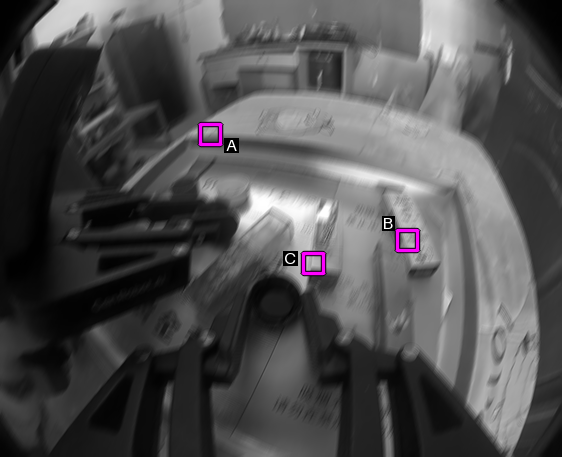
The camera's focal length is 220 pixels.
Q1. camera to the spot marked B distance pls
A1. The distance from the camera to the spot marked B comes out to 133mm.

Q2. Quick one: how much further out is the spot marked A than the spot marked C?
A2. Compared with the spot marked C, the spot marked A is farther from the lens by 181mm.

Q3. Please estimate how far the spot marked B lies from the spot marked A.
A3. The real-world distance between the spot marked B and the spot marked A is approximately 307mm.

